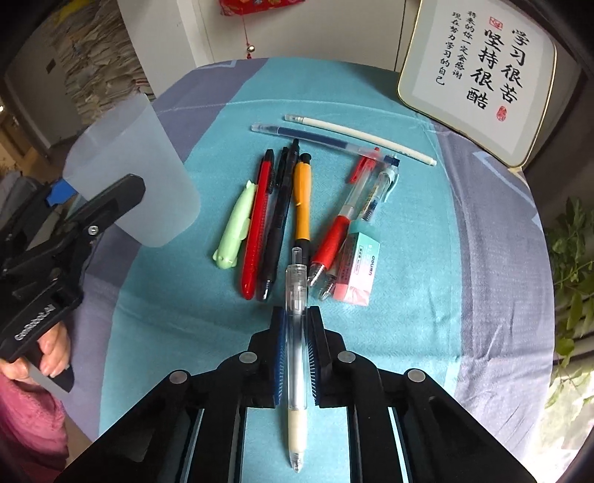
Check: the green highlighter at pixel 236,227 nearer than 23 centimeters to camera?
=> yes
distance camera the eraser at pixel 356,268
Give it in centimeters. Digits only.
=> 12.5
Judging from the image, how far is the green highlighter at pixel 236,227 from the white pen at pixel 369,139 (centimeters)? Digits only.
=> 14.7
